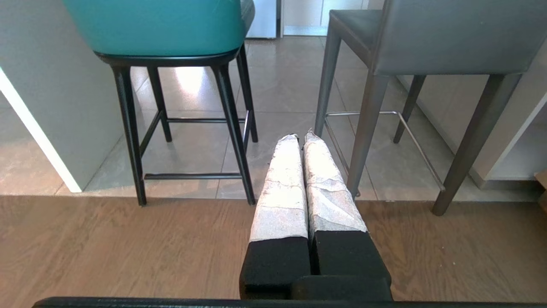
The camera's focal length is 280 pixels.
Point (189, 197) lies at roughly 40.7 in from the camera.
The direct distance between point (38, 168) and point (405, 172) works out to 59.6 in.
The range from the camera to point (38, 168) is 44.6 in.
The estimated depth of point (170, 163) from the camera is 46.1 in.
